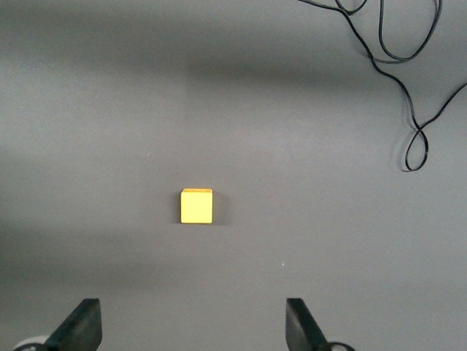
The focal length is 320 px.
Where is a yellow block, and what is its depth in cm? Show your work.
Position in the image: (195, 200)
Edge pixels: (196, 189), (196, 222)
Size in pixels = 222 - 189 = 33 px
Real size: about 5.4 cm
Distance = focal length * real size / size in pixels = 320 * 5.4 / 33 = 52.4 cm
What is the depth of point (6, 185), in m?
0.552
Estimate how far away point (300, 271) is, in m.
0.575
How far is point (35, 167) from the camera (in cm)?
54.8
